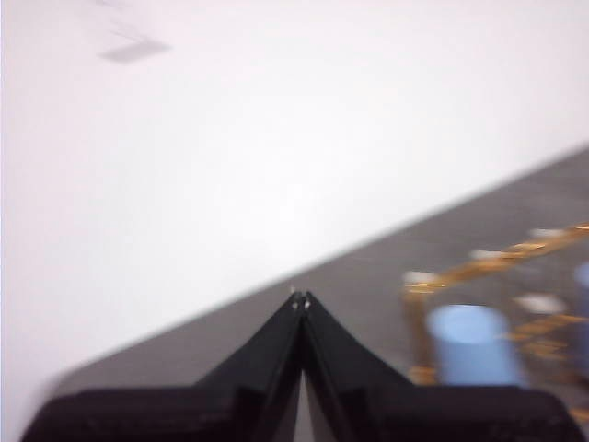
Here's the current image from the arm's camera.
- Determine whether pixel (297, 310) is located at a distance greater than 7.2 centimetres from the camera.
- Yes.
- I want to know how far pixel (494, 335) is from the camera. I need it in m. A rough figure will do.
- Approximately 0.39 metres.
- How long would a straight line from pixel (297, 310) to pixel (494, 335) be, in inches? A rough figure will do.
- Approximately 13 inches.
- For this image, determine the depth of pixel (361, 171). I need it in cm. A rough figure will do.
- Approximately 83 centimetres.
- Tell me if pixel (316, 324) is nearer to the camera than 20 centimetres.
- Yes.
